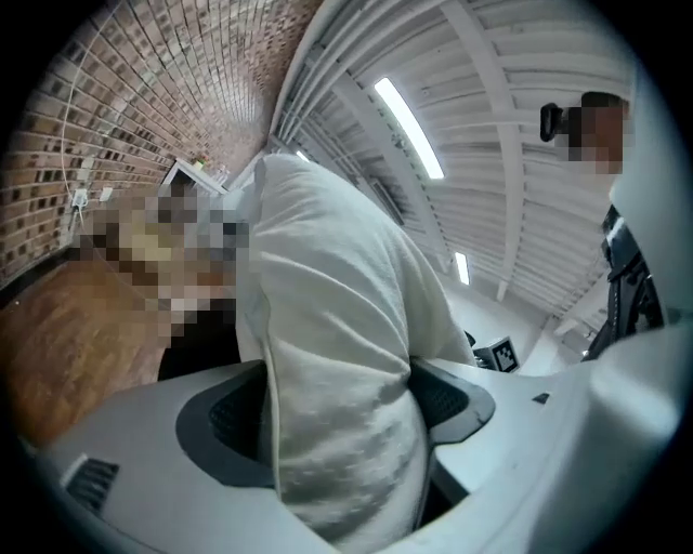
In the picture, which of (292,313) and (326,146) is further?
(326,146)

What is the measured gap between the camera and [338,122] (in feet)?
7.922

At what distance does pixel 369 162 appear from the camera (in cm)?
301.3

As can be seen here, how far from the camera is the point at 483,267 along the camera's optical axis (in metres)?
3.203

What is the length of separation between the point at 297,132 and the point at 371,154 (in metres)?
1.962

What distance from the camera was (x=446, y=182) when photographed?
2172 millimetres

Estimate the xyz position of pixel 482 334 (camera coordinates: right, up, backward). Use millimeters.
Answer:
(3253, -1479, -3134)

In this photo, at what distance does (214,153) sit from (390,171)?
296.1 centimetres

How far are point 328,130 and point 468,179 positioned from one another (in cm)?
281.8

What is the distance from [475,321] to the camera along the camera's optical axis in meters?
3.367

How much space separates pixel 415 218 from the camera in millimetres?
3678

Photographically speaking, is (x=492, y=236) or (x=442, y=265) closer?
(x=492, y=236)

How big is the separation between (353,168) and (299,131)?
1.561m

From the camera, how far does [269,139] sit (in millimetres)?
3293

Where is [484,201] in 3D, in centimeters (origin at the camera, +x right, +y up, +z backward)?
(206.7, 107.8, -191.3)

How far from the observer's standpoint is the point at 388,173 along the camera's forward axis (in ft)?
9.686

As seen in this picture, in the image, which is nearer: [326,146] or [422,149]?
[422,149]

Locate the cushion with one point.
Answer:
[335,357]
